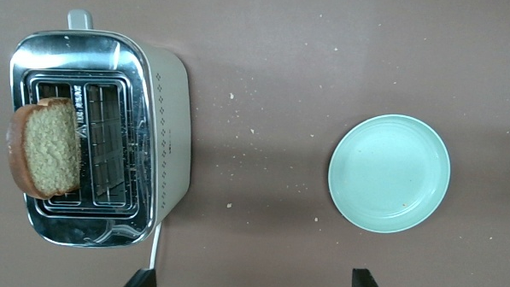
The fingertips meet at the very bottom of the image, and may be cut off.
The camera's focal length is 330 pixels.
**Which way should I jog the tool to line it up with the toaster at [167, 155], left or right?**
left

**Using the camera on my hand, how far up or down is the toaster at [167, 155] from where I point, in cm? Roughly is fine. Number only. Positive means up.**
+3

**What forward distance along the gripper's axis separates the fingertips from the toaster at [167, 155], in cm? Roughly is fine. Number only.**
26

